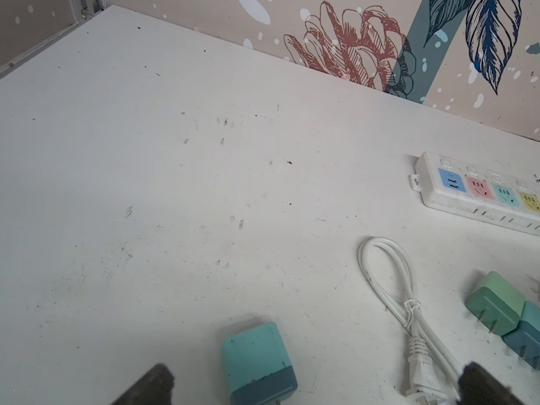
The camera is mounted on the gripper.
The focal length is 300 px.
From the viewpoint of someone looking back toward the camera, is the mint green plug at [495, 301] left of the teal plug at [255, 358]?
yes
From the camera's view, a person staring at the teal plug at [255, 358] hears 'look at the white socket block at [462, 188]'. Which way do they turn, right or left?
right
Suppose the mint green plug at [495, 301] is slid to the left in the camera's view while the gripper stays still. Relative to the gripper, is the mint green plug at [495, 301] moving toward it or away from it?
toward it
